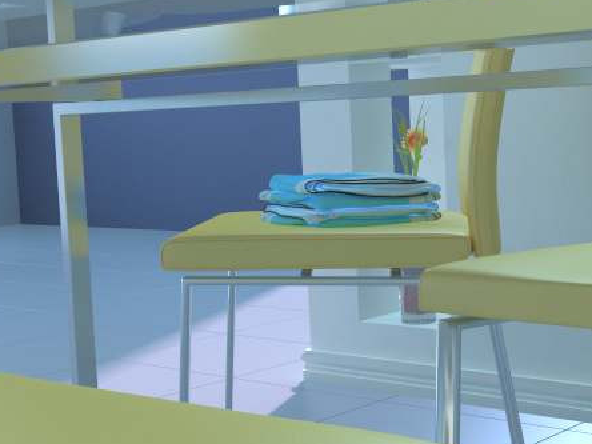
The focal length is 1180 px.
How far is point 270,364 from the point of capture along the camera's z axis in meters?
2.54

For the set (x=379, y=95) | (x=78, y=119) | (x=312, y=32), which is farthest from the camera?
(x=78, y=119)

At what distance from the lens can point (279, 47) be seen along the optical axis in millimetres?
407

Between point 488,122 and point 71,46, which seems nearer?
point 71,46

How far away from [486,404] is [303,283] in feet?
2.39

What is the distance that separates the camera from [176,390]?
2344mm

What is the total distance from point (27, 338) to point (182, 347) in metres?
1.64

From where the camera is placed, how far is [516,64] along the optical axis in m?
1.98

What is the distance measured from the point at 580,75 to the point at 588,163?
91 cm

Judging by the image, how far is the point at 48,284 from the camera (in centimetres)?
407

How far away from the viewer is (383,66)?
7.58ft

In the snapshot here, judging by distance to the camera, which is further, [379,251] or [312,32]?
[379,251]

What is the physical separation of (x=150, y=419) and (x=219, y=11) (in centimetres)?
22

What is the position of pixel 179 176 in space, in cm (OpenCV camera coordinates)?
(-58, -22, 589)

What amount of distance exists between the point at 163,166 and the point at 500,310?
504cm

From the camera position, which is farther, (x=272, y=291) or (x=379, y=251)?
(x=272, y=291)

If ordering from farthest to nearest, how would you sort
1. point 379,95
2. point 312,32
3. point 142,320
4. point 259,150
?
point 259,150, point 142,320, point 379,95, point 312,32

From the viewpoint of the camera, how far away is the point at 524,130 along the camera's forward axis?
6.50 ft

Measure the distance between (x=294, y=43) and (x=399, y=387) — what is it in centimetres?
185

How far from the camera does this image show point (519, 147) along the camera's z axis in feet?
6.54

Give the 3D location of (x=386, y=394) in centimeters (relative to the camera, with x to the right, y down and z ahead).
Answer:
(17, 32, 222)

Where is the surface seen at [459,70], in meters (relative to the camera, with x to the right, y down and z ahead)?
(0.29, -0.27, 2.06)

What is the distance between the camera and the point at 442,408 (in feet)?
3.57
